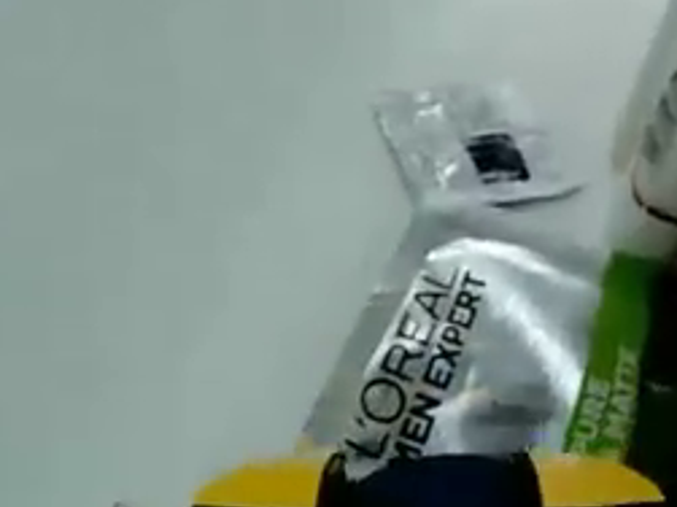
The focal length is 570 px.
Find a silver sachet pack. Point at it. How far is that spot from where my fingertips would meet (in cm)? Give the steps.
Where the fingertips would meet: pixel (400, 432), depth ≈ 12.4 cm
Silver sachet pack: pixel (459, 362), depth ≈ 15.4 cm
Forward = object depth - fingertip depth = 15.4 - 12.4 = 3.0 cm
Right of the fingertips ≈ 1.6 cm
Down from the fingertips ≈ -0.9 cm
Distance = sqrt(forward^2 + right^2 + down^2) = sqrt(3.0^2 + 1.6^2 + (-0.9)^2) = 3.5 cm
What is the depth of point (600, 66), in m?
0.263
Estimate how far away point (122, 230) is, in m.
0.171
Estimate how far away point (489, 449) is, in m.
0.138
